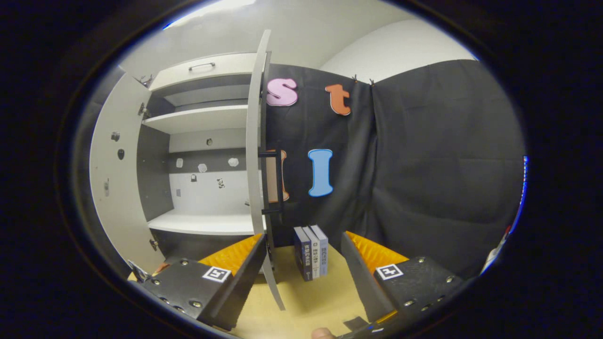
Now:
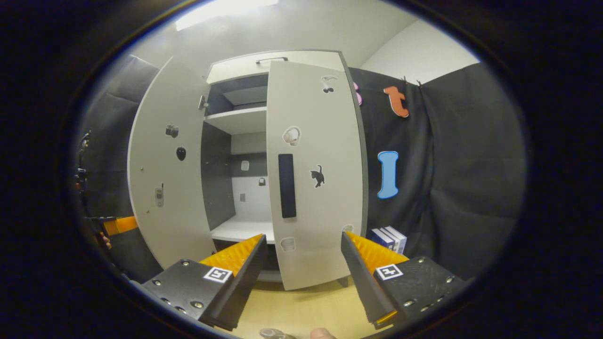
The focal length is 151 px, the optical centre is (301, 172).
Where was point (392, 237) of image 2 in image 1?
[311, 236]
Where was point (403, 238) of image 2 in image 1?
[324, 238]
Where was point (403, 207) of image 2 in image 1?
[338, 206]
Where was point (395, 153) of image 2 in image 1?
[328, 151]
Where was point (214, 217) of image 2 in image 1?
[150, 210]
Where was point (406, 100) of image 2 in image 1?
[351, 98]
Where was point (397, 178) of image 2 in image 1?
[331, 176]
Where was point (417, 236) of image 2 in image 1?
[361, 234]
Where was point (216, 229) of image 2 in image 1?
[153, 220]
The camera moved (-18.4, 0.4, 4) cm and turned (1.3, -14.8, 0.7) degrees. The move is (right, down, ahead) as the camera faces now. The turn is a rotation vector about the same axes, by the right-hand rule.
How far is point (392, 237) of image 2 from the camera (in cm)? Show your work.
Match in image 1: (311, 236)
Lens distortion: too large to triangulate
Depth ≈ 48.4 cm
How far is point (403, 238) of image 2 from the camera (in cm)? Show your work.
Match in image 1: (324, 238)
Lens distortion: too large to triangulate
Depth ≈ 45.1 cm
